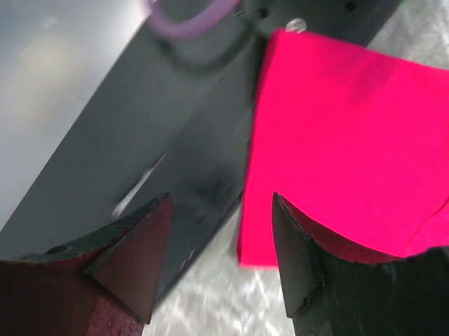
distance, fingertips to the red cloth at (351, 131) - 11.5 centimeters.
